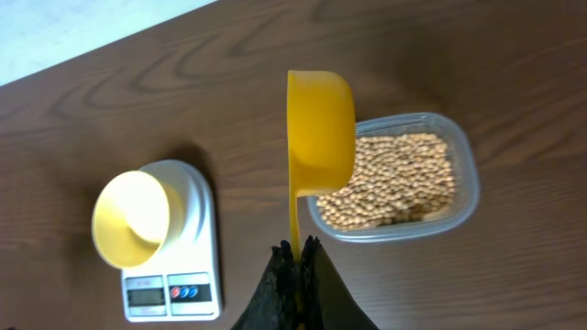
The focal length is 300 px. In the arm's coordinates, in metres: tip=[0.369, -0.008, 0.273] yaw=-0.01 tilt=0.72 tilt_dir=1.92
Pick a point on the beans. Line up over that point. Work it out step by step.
Beans: at (394, 179)
Spot straight below the gripper: (360, 246)
Error right in the picture ≈ 0.043 m
Error up in the picture ≈ 0.071 m
Picture right, in the arm's axes = (cos(yaw), sin(yaw)) = (cos(-0.01), sin(-0.01)) = (1.000, -0.010)
Picture up, in the arm's axes = (-sin(yaw), cos(yaw)) = (0.010, 1.000)
Move = error right × picture right + error up × picture up = 0.043 × (1.000, -0.010) + 0.071 × (0.010, 1.000) = (0.044, 0.071) m
New position = tip + move = (0.369, -0.008) + (0.044, 0.071) = (0.413, 0.063) m
Distance to move = √(0.044² + 0.071²) = 0.084 m
Already lined up (within 0.02 m)? 0.084 ≥ 0.02, so no
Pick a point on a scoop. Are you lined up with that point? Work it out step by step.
Scoop: at (321, 120)
Spot straight below the gripper: (360, 246)
Error right in the picture ≈ 0.010 m, ignoring height (the point only appears left of the landing spot because of the viewpoint)
Error up in the picture ≈ 0.052 m
Picture right, in the arm's axes = (cos(yaw), sin(yaw)) = (cos(-0.01), sin(-0.01)) = (1.000, -0.010)
Picture up, in the arm's axes = (-sin(yaw), cos(yaw)) = (0.010, 1.000)
Move = error right × picture right + error up × picture up = 0.010 × (1.000, -0.010) + 0.052 × (0.010, 1.000) = (0.011, 0.052) m
New position = tip + move = (0.369, -0.008) + (0.011, 0.052) = (0.380, 0.044) m
Distance to move = √(0.011² + 0.052²) = 0.053 m
Lined up (within 0.02 m)? 0.053 ≥ 0.02, so no
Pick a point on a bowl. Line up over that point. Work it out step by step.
Bowl: at (133, 220)
Spot straight below the gripper: (360, 246)
Error right in the picture ≈ -0.298 m
Error up in the picture ≈ 0.030 m
Picture right, in the arm's axes = (cos(yaw), sin(yaw)) = (cos(-0.01), sin(-0.01)) = (1.000, -0.010)
Picture up, in the arm's axes = (-sin(yaw), cos(yaw)) = (0.010, 1.000)
Move = error right × picture right + error up × picture up = -0.298 × (1.000, -0.010) + 0.030 × (0.010, 1.000) = (-0.298, 0.033) m
New position = tip + move = (0.369, -0.008) + (-0.298, 0.033) = (0.071, 0.025) m
Distance to move = √((-0.298)² + 0.033²) = 0.300 m
Already lined up (within 0.02 m)? 0.300 ≥ 0.02, so no
